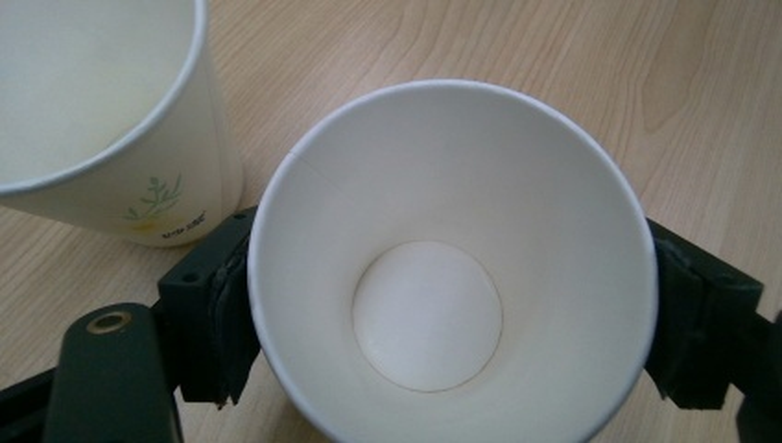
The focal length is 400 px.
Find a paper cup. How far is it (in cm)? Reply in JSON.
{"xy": [452, 268], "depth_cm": 13.3}
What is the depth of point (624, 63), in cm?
19.8
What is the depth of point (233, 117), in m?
0.17
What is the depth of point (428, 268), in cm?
13.3
